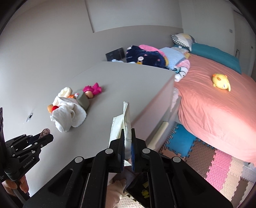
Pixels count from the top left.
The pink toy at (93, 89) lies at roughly 29 centimeters from the camera.
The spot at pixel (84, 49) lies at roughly 48 centimeters from the camera.
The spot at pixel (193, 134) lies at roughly 85 centimeters from the camera.
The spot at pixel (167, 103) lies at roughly 39 centimeters from the camera.
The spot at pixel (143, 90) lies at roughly 29 centimeters from the camera.
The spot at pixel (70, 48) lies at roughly 41 centimeters from the camera.
